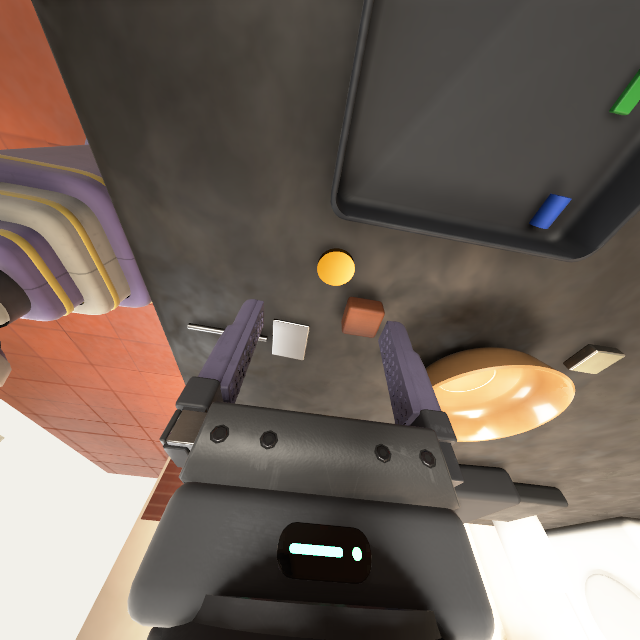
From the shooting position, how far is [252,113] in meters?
0.119

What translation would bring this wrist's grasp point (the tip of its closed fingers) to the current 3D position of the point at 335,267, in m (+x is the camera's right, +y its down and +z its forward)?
(0.009, -0.040, 0.036)

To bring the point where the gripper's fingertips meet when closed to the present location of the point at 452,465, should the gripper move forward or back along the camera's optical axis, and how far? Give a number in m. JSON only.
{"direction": "back", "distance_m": 0.057}

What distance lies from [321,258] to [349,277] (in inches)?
1.03

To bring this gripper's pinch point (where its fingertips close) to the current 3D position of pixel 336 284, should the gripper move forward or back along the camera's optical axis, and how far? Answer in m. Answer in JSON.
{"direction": "forward", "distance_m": 0.046}

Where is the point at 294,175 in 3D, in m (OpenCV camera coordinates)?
(-0.015, -0.087, 0.136)

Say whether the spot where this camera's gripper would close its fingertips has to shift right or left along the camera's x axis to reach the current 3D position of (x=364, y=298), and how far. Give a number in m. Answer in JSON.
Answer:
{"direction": "right", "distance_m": 0.035}

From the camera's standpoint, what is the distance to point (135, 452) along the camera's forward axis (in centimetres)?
262.3

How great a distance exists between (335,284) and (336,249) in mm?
27

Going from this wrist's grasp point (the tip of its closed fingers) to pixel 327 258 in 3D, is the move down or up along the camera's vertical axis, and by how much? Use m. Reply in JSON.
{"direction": "up", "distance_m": 0.045}

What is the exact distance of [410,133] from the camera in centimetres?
11.4

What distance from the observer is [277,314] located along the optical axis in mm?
207

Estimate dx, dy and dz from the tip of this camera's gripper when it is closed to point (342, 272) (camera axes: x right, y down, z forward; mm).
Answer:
(14, -37, 39)

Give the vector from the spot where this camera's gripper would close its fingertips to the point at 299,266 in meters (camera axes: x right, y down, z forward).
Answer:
(-0.018, -0.042, 0.044)

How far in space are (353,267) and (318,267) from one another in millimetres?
26

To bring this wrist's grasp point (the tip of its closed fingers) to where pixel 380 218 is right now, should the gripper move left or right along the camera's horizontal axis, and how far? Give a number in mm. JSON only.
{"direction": "right", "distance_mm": 31}

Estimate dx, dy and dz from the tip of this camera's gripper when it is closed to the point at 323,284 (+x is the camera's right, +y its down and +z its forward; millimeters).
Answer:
(0, -30, 53)

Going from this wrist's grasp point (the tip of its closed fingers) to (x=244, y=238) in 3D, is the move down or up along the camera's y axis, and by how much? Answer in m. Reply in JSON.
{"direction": "up", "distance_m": 0.060}

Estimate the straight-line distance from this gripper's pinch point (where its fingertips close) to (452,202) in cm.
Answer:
10.4

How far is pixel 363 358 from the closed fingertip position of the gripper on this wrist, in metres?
0.125
